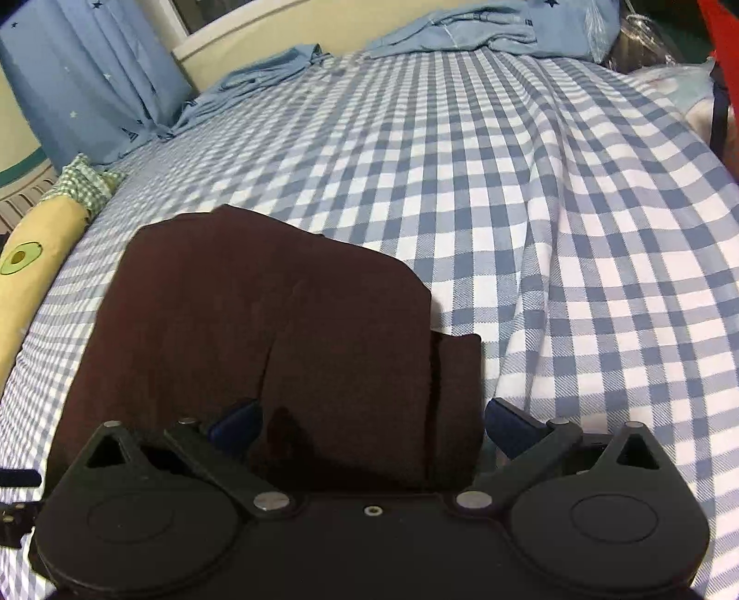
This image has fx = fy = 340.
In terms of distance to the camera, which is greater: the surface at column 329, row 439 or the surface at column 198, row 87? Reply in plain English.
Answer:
The surface at column 198, row 87 is farther.
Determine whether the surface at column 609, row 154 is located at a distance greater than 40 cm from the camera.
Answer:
No.
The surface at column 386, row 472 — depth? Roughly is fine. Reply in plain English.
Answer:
It's 13 cm away.
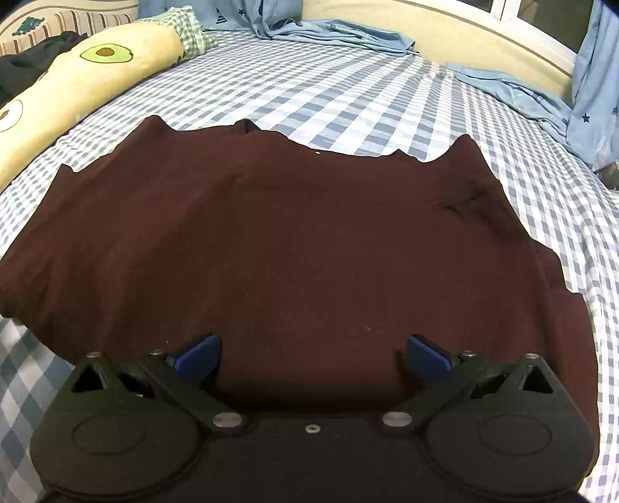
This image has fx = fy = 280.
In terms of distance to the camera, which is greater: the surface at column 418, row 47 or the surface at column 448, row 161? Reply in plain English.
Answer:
The surface at column 418, row 47 is farther.
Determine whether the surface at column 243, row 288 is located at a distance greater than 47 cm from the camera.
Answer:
No.
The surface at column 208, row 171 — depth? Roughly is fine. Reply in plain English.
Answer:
It's 27 cm away.
